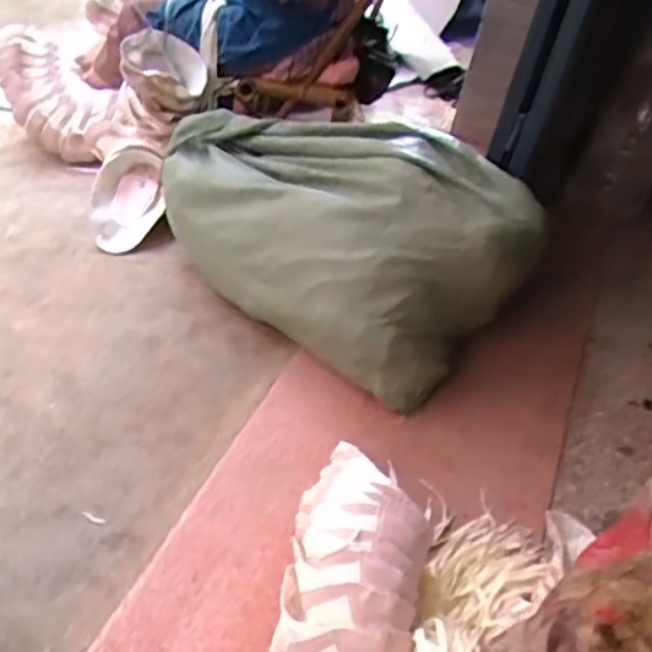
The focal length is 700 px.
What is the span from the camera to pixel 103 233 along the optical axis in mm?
1589

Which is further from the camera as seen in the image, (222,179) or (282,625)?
(222,179)

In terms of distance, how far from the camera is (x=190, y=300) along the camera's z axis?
141.1cm

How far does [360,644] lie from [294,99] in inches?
56.35

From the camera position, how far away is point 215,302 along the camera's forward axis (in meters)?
1.406

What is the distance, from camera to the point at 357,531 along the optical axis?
0.871 meters

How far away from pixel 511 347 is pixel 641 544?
1.032 metres

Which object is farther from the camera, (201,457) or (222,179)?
(222,179)

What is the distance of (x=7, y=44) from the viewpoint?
1.748m

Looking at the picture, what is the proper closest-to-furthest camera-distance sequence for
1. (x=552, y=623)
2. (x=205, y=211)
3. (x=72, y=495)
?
(x=552, y=623) < (x=72, y=495) < (x=205, y=211)

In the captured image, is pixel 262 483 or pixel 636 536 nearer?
pixel 636 536

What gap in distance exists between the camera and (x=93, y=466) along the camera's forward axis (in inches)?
43.08

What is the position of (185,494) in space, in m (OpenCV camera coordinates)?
(-0.220, 0.264, 1.092)

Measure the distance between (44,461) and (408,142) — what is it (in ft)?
2.705

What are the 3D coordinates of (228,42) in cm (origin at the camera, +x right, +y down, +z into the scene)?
(-23.8, -69.2, 170.2)

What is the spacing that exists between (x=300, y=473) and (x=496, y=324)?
20.01 inches

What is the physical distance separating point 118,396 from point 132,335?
0.165 metres

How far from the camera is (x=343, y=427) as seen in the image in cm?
120.7

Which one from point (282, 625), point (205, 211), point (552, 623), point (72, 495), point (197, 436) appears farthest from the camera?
point (205, 211)

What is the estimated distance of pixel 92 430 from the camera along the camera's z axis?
116.9cm

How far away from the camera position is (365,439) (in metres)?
1.209

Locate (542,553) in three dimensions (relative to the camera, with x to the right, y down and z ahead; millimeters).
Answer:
(334, 351, 1078)

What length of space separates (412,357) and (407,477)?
20.4 centimetres
